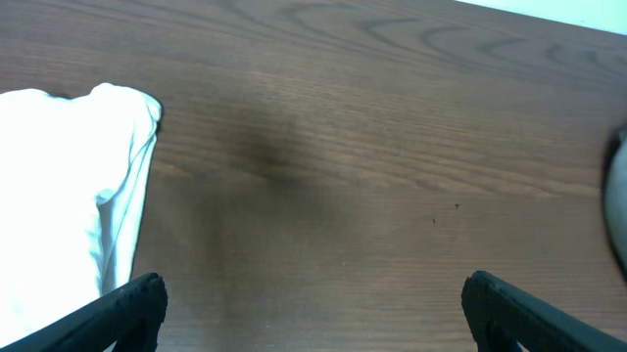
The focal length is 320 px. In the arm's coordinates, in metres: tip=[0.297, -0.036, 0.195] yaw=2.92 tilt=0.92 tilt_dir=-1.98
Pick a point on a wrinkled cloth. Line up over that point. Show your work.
Wrinkled cloth: pixel (76, 142)
Spot straight below the gripper: (257, 313)
Offset right in the picture ≈ -0.164 m
Offset up in the picture ≈ 0.128 m
Picture right, in the arm's axes = (cos(yaw), sin(yaw)) = (cos(2.92), sin(2.92)) = (-0.976, 0.220)
Picture up, in the arm's axes = (-sin(yaw), cos(yaw)) = (-0.220, -0.976)
Move = offset right × picture right + offset up × picture up = -0.164 × (-0.976, 0.220) + 0.128 × (-0.220, -0.976) = (0.132, -0.161) m
Target = tip + move = (0.297, -0.036) + (0.132, -0.161) = (0.429, -0.197) m
Distance to move = √(0.132² + (-0.161)²) = 0.208 m
Lined up before moving (within 0.02 m)? 0.208 ≥ 0.02, so no
